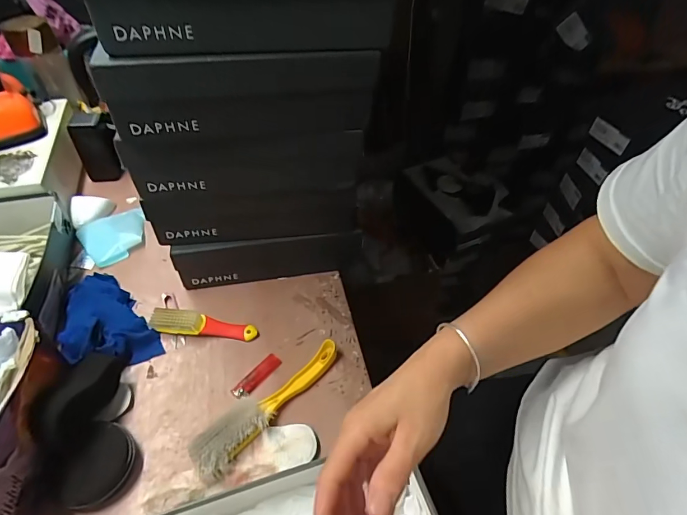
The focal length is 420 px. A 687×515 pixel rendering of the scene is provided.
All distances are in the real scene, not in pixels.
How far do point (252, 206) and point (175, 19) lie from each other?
24.8 cm

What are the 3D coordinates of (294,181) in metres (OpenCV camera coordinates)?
(-0.065, -0.102, 0.558)

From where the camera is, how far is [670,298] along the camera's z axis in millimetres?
232

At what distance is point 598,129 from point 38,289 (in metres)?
1.123

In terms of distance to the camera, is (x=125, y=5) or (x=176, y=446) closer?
(x=125, y=5)

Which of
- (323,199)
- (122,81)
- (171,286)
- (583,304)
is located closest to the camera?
(583,304)

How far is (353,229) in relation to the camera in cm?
67.2

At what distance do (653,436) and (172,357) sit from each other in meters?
0.569

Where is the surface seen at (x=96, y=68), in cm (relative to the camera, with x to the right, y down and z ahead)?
(-24.4, -18.7, 41.4)

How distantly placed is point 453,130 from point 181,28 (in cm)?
94.1

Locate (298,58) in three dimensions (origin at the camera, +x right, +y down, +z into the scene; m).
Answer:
(-0.047, -0.211, 0.444)

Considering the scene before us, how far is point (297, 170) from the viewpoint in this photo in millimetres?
539

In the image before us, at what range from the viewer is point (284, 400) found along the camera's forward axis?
0.569 m

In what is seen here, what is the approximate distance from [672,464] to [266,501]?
39.9 centimetres

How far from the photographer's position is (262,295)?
2.248ft

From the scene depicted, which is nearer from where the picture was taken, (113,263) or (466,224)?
(113,263)

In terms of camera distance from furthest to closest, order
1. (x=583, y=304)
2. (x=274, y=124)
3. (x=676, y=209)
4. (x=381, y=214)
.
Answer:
(x=381, y=214)
(x=274, y=124)
(x=583, y=304)
(x=676, y=209)

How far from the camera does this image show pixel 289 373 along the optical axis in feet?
1.992

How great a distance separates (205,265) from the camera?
26.34 inches

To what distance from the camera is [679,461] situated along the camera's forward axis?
201mm

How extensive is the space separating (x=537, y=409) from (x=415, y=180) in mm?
832

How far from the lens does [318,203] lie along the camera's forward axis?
23.85 inches
